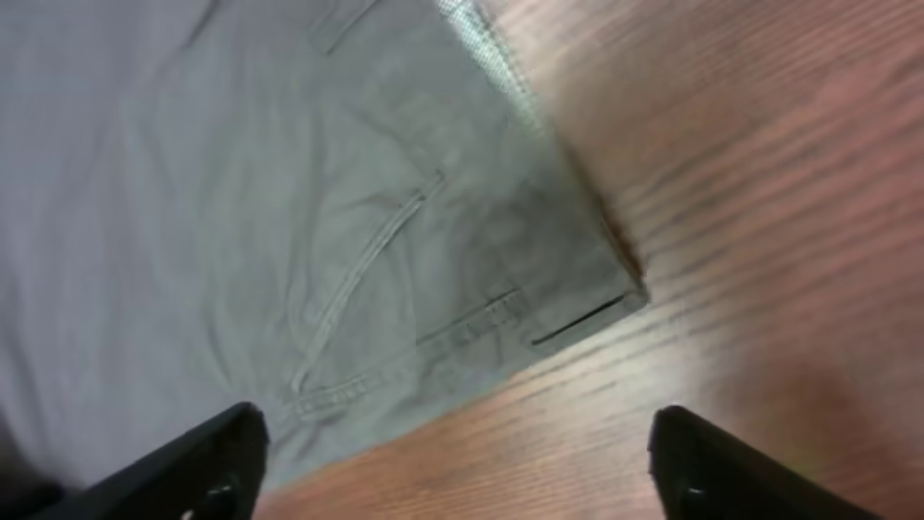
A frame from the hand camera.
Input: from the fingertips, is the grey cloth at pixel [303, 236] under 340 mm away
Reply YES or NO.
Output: YES
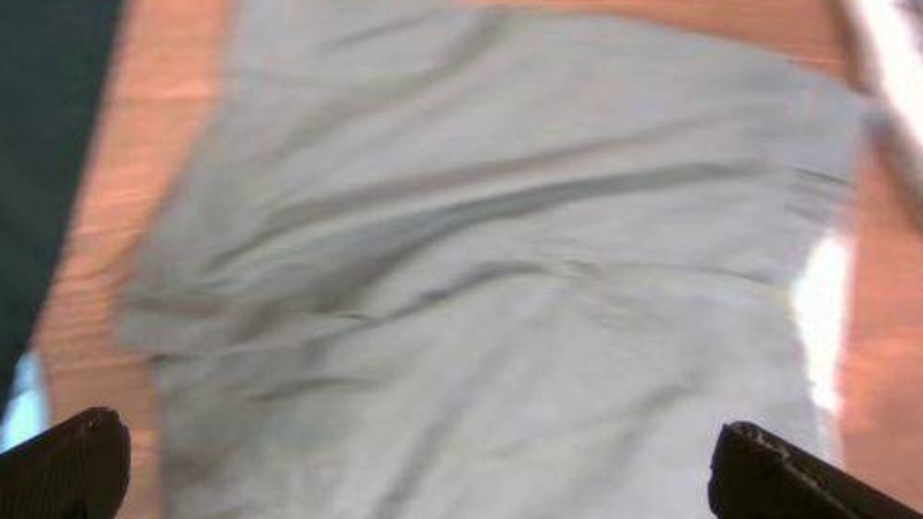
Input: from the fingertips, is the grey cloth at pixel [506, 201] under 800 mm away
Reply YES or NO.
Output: YES
